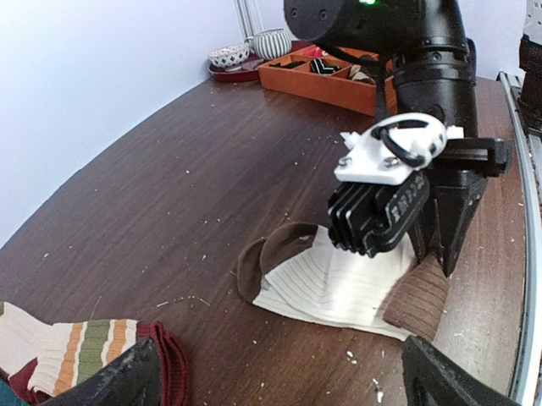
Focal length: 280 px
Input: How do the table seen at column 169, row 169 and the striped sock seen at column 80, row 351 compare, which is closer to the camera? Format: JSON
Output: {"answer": "striped sock"}
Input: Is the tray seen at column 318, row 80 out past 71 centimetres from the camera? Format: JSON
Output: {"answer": false}
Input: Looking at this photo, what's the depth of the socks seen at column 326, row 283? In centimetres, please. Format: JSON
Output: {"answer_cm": 22.3}
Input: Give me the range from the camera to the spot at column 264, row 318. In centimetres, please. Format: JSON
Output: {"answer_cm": 21.3}
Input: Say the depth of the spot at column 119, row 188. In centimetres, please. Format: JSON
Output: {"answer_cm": 39.4}
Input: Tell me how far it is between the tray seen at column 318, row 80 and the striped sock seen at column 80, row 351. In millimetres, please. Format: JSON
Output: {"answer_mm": 484}
